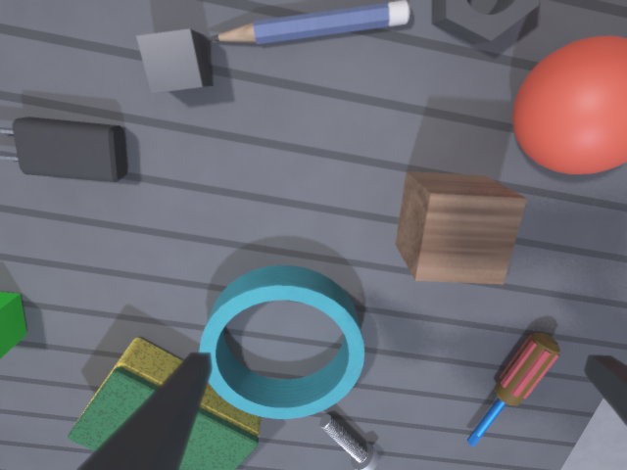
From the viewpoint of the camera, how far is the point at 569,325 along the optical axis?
247 millimetres

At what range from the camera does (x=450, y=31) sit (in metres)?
0.18

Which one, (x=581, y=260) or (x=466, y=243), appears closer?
(x=466, y=243)

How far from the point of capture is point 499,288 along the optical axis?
0.24 m

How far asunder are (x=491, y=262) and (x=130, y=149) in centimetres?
18.6

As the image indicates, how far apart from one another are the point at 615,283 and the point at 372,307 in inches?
5.85

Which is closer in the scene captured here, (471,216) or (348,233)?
(471,216)

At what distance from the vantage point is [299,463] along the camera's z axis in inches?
11.32

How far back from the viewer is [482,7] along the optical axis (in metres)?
0.18

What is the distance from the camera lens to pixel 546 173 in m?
0.21

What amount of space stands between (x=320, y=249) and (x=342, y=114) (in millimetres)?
75

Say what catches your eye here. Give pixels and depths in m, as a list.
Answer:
- pencil (319,23): 0.172 m
- block (175,61): 0.164 m
- bolt (358,449): 0.266 m
- screwdriver (519,378): 0.243 m
- charger (69,149): 0.183 m
- ball (576,108): 0.149 m

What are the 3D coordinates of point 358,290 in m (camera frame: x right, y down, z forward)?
(0.027, 0.033, 0.234)

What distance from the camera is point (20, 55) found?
182mm

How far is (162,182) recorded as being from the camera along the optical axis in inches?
8.11

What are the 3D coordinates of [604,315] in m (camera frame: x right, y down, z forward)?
(0.184, 0.051, 0.245)

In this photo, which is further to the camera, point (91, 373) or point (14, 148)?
point (91, 373)

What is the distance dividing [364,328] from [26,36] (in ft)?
0.76
